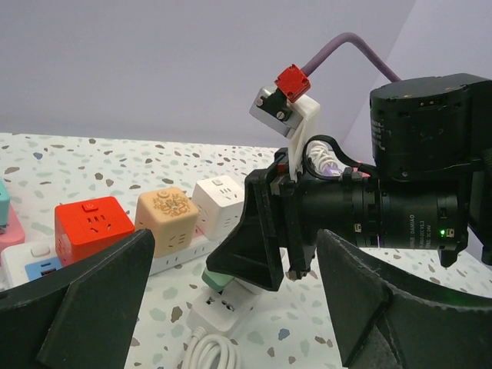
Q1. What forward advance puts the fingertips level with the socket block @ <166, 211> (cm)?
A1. 12.3 cm

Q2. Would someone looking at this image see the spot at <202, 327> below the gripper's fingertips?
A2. yes

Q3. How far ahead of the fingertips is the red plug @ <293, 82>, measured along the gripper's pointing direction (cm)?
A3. 10.8 cm

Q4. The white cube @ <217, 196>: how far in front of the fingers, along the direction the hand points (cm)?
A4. 17.1 cm

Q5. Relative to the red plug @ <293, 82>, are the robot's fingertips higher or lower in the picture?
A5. lower

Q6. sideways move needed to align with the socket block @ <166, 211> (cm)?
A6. left by 8.5 cm

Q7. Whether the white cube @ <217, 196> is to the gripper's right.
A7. no

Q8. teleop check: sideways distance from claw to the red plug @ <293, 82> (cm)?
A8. right by 3.8 cm

